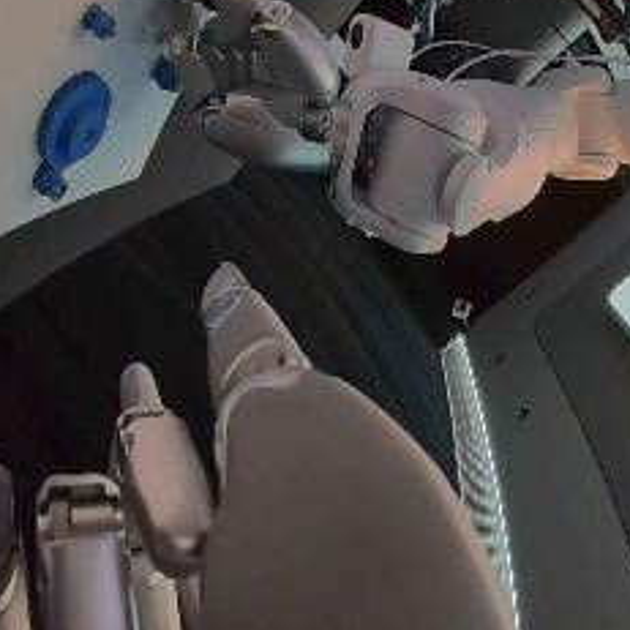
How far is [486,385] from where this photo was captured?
2.44 metres

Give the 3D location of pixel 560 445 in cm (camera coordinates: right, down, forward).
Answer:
(130.6, 45.3, 168.2)

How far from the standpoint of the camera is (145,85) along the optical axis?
29.2 cm

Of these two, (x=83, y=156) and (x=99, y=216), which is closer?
(x=83, y=156)

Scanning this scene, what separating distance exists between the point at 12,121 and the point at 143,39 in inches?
4.50

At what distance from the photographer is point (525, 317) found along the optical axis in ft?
8.62

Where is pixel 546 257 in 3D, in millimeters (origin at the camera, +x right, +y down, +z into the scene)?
(1945, -478, 2882)

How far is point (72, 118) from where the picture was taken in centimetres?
20.9

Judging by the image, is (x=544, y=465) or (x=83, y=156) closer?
(x=83, y=156)

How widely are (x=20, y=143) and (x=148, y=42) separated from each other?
4.65 inches

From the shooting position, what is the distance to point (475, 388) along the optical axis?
2510 millimetres

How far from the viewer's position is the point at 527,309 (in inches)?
105.00

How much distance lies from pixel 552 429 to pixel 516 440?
215 mm

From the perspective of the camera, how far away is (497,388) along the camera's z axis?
7.686ft

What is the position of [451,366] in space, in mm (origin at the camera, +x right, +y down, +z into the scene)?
(1094, 289, 2884)

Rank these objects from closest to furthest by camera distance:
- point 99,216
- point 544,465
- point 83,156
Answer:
point 83,156, point 99,216, point 544,465

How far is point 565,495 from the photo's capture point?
1.47m

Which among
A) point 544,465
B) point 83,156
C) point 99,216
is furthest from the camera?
point 544,465

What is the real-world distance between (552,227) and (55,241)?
3399 millimetres

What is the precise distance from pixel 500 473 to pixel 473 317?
1428 mm

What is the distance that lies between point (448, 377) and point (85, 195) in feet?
9.40

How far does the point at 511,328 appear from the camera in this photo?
267.1 cm
